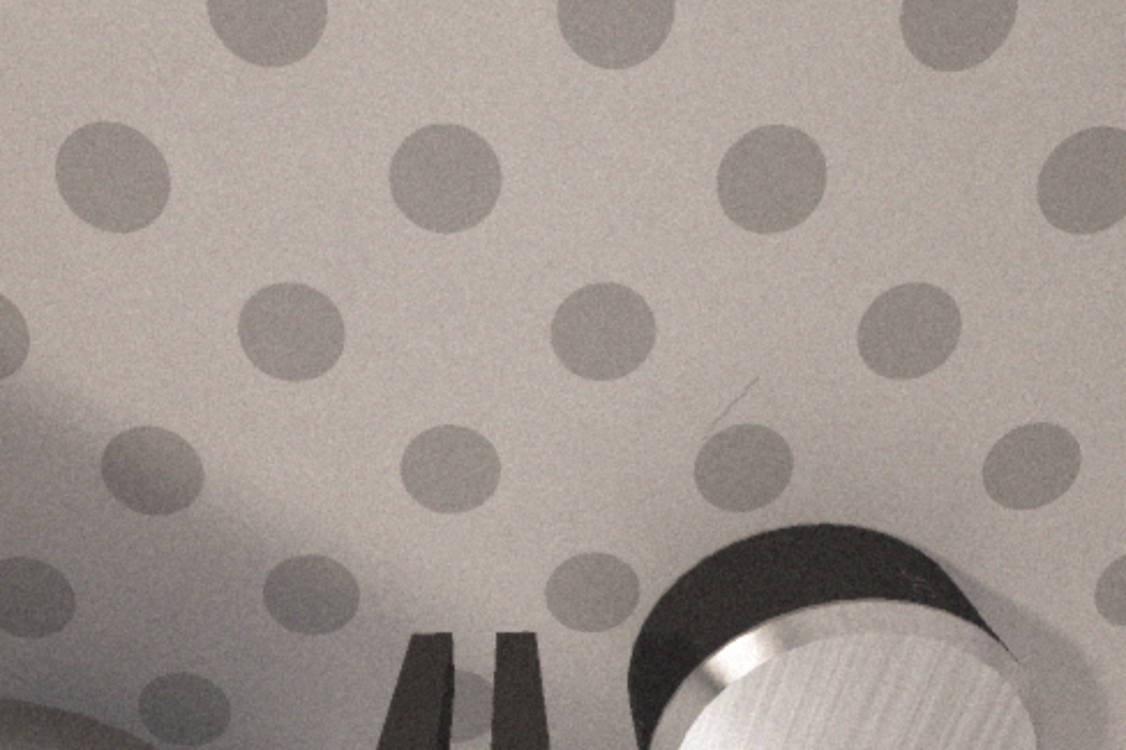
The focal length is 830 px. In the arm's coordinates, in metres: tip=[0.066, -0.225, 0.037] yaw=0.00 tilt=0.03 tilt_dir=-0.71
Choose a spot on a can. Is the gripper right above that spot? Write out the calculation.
Can: pixel (829, 721)
Going straight down, the gripper lands at: (480, 513)
Offset right in the image ≈ 0.071 m
Offset up in the image ≈ -0.028 m
Image right, in the arm's axes = (cos(yaw), sin(yaw)) = (cos(0.00), sin(0.00)) = (1.000, 0.000)
Image up, in the arm's axes = (-sin(yaw), cos(yaw)) = (0.000, 1.000)
Move = offset right × image right + offset up × image up = 0.071 × (1.000, 0.000) + (-0.028) × (0.000, 1.000) = (0.071, -0.028) m
Target = tip + move = (0.066, -0.225) + (0.071, -0.028) = (0.137, -0.253) m
Length of the move = √(0.071² + (-0.028)²) = 0.076 m
Lined up (within 0.02 m)? 0.076 ≥ 0.02, so no
